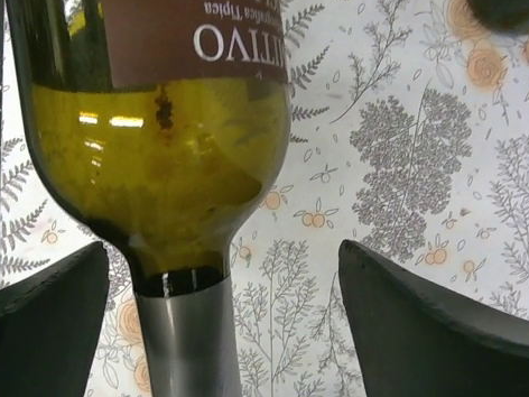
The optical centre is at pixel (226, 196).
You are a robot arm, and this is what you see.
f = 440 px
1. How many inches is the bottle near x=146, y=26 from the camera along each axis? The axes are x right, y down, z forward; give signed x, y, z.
(-0.7, -1.4, 3.6)
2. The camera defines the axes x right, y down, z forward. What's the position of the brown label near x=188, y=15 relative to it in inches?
(-0.3, -1.5, 3.7)
